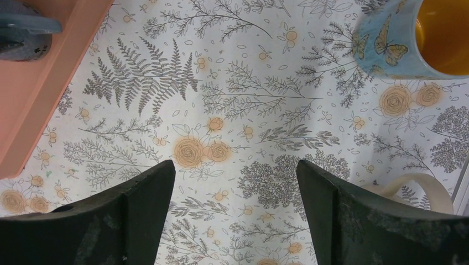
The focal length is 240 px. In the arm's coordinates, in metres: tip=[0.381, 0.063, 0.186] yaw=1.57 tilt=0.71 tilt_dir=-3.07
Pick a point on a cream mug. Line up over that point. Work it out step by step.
Cream mug: at (438, 193)
Going straight down, the gripper lands at: (244, 126)
Error right in the picture ≈ 0.177 m
Error up in the picture ≈ -0.044 m
Picture right, in the arm's axes = (cos(yaw), sin(yaw)) = (cos(1.57), sin(1.57)) = (0.001, 1.000)
Picture up, in the arm's axes = (-sin(yaw), cos(yaw)) = (-1.000, 0.001)
Move = error right * picture right + error up * picture up = 0.177 * (0.001, 1.000) + (-0.044) * (-1.000, 0.001) = (0.044, 0.177) m
Goal = tip + move = (0.381, 0.063) + (0.044, 0.177) = (0.425, 0.240) m
Length of the move = sqrt(0.044^2 + 0.177^2) = 0.182 m
Lined up before moving (within 0.02 m)? 0.182 >= 0.02, so no
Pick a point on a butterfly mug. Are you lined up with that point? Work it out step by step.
Butterfly mug: at (409, 38)
Going straight down, the gripper lands at: (244, 126)
Error right in the picture ≈ 0.133 m
Error up in the picture ≈ 0.087 m
Picture right, in the arm's axes = (cos(yaw), sin(yaw)) = (cos(1.57), sin(1.57)) = (0.001, 1.000)
Picture up, in the arm's axes = (-sin(yaw), cos(yaw)) = (-1.000, 0.001)
Move = error right * picture right + error up * picture up = 0.133 * (0.001, 1.000) + 0.087 * (-1.000, 0.001) = (-0.087, 0.133) m
Goal = tip + move = (0.381, 0.063) + (-0.087, 0.133) = (0.294, 0.196) m
Length of the move = sqrt((-0.087)^2 + 0.133^2) = 0.159 m
Lined up (within 0.02 m)? 0.159 >= 0.02, so no
